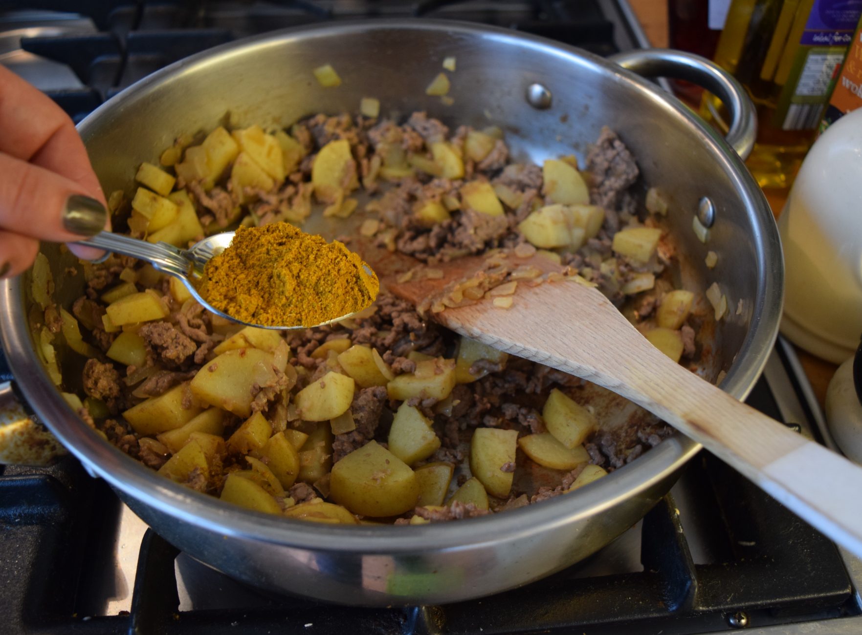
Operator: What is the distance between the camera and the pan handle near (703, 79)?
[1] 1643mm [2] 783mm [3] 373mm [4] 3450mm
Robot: 3
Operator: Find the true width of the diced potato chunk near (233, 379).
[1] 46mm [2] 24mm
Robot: 2
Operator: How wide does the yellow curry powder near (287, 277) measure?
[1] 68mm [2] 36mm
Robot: 2
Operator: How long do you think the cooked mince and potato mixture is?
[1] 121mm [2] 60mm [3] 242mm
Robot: 3
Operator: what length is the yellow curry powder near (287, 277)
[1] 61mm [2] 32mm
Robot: 1
